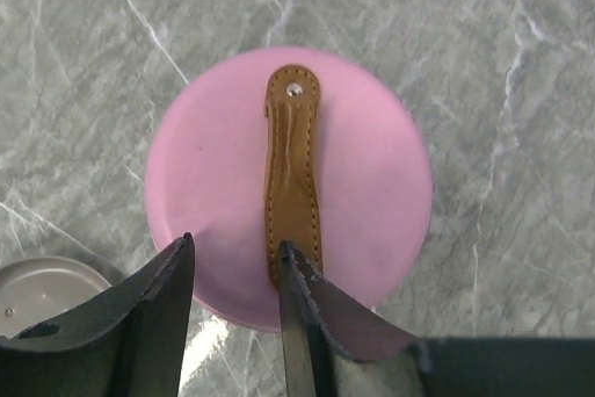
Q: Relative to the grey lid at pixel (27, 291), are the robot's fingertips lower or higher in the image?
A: In the image, the robot's fingertips appear higher than the grey lid at pixel (27, 291).
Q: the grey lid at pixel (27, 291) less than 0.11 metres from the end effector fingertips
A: no
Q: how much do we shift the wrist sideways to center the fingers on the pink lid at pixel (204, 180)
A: For the pink lid at pixel (204, 180): 0.012 metres left.
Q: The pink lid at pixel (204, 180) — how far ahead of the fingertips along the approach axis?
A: 0.028 metres along the approach axis.
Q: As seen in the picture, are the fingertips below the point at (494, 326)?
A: No.
